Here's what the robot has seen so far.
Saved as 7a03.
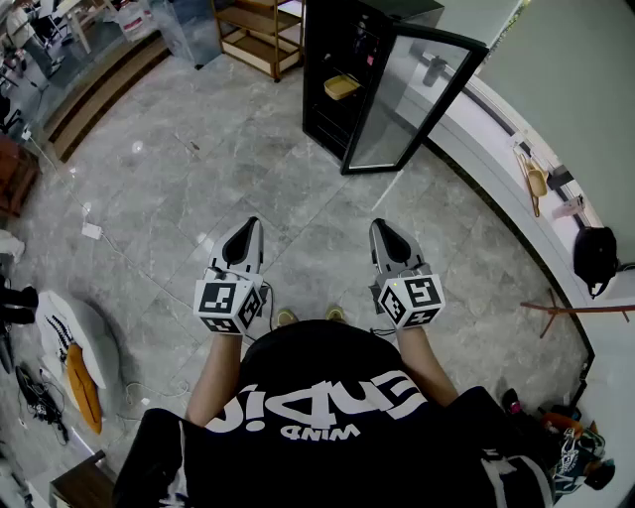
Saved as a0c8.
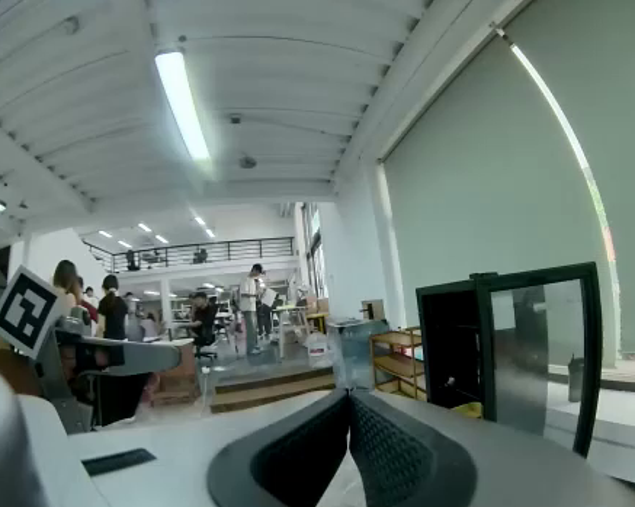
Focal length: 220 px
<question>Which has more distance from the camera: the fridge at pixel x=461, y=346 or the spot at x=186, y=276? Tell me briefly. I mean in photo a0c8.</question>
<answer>The spot at x=186, y=276.</answer>
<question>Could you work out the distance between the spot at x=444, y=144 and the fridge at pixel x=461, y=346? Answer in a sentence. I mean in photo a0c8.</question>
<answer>It's about 1.53 m.</answer>
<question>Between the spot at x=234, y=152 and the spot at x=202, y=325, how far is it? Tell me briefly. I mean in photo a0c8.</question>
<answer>About 2.68 m, straight-line.</answer>
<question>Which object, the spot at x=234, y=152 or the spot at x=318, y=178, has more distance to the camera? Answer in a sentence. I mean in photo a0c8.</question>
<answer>My answer is the spot at x=318, y=178.</answer>
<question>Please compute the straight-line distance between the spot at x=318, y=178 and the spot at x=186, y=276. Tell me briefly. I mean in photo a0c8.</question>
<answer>roughly 3.98 m</answer>
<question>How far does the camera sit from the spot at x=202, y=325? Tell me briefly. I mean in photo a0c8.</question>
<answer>Roughly 3.37 m from the viewpoint.</answer>
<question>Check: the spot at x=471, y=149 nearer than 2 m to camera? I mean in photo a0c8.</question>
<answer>Yep</answer>
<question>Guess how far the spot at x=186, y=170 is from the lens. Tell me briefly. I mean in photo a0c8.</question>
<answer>About 2.49 m.</answer>
